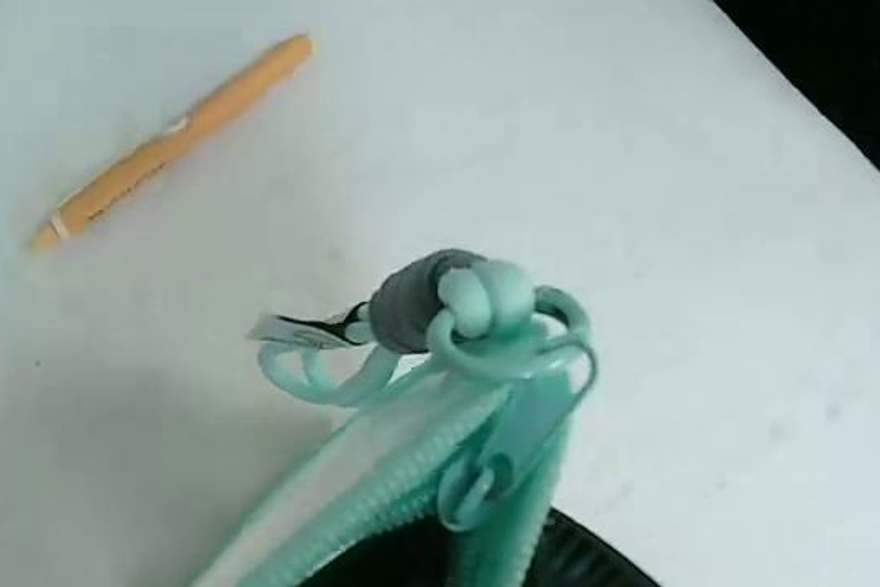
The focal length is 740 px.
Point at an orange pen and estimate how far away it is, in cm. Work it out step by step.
Location: (177, 140)
Edge pixels: (31, 246), (312, 39)
Apparent span = √((312 − 31)² + (246 − 39)²) = 349 px
Real span ≈ 13.8 cm
Depth = focal length × real span ÷ apparent span = 740 × 13.8 ÷ 349 = 29.3 cm
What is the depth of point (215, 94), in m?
0.30
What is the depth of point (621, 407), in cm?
32.9
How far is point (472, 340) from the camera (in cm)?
12.2
